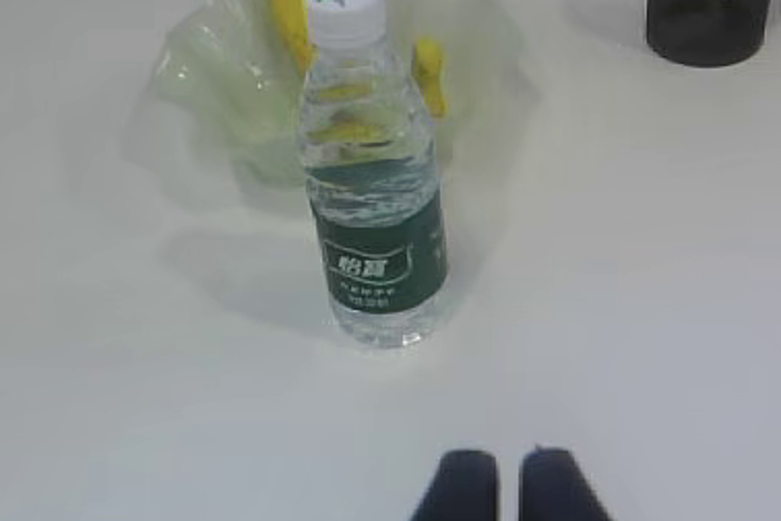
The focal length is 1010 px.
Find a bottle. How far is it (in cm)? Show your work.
Position in the image: (364, 125)
Opposite edges: (305, 167), (434, 153)
Apparent size = √((434 - 305)² + (167 - 153)²) = 130 px
True size ≈ 5.5 cm
Distance from the camera = focal length · true size / apparent size = 1010 · 5.5 / 130 = 42.7 cm
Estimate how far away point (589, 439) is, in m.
0.450
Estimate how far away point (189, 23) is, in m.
0.629
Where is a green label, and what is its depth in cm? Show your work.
Position in the image: (383, 269)
Opposite edges: (326, 269), (444, 249)
Apparent size = √((444 - 326)² + (269 - 249)²) = 120 px
True size ≈ 5.5 cm
Distance from the camera = focal length · true size / apparent size = 1010 · 5.5 / 120 = 46.3 cm
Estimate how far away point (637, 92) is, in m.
0.651
